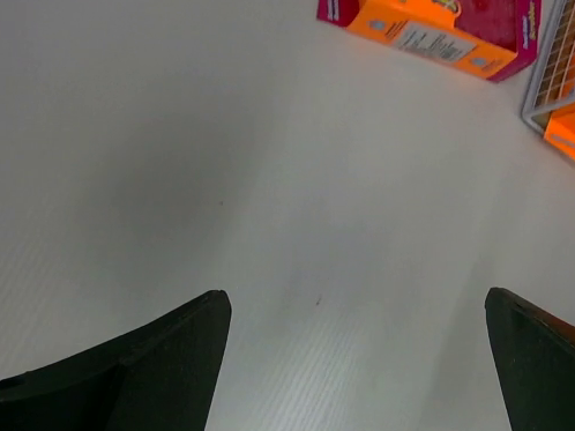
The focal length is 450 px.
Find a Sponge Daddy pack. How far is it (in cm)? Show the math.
Pixel: (469, 17)
Edge pixels: (333, 23), (538, 23)
Span in the image = 538 - 333 = 205 px
Real span ≈ 14.4 cm
Distance = focal length × real span / span in the image = 450 × 14.4 / 205 = 31.6 cm
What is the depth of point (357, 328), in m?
0.298
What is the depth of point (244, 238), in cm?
27.2
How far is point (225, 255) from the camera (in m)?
0.267
